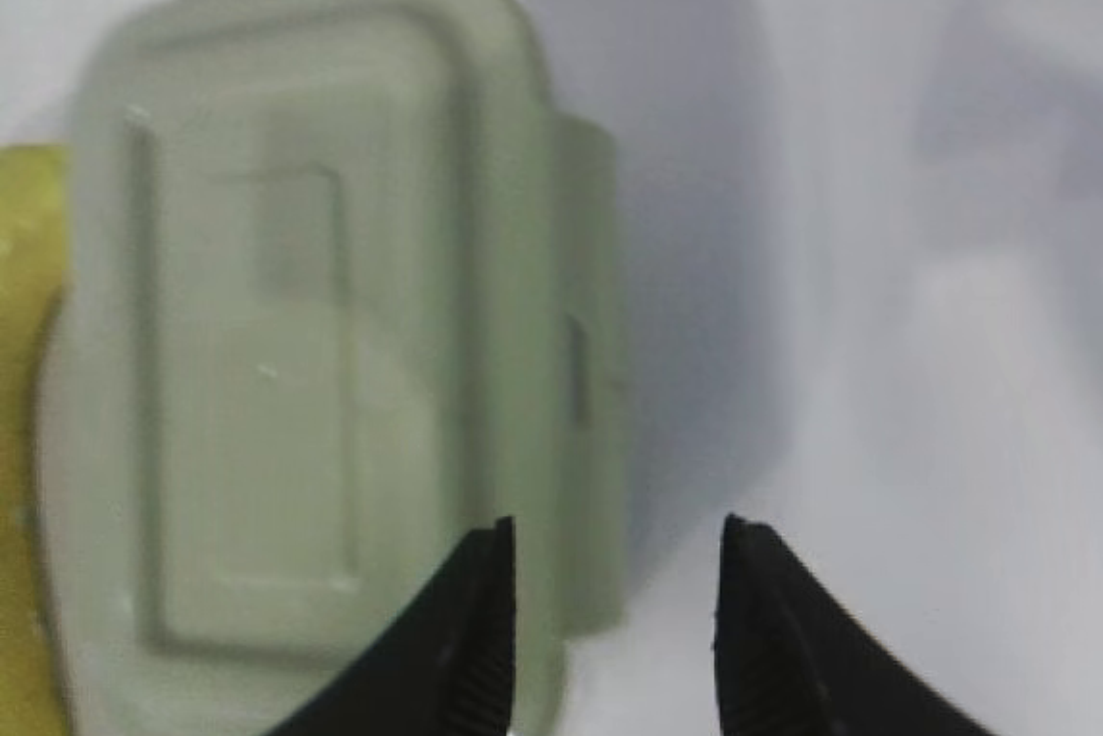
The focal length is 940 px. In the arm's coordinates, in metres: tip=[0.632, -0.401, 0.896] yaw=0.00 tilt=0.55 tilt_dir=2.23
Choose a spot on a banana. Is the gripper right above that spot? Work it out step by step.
Banana: pixel (24, 444)
Going straight down, the gripper lands at: (739, 511)
Gap right in the image ~ -0.193 m
Gap up in the image ~ 0.012 m
Image right, in the arm's axes = (cos(yaw), sin(yaw)) = (cos(0.00), sin(0.00)) = (1.000, 0.000)
Image up, in the arm's axes = (-sin(yaw), cos(yaw)) = (0.000, 1.000)
Move = gap right * image right + gap up * image up = -0.193 * (1.000, 0.000) + 0.012 * (0.000, 1.000) = (-0.193, 0.012) m
New position = tip + move = (0.632, -0.401) + (-0.193, 0.012) = (0.439, -0.389) m
Length of the move = sqrt((-0.193)**2 + 0.012**2) = 0.193 m
Lined up (within 0.02 m)? 0.193 >= 0.02, so no
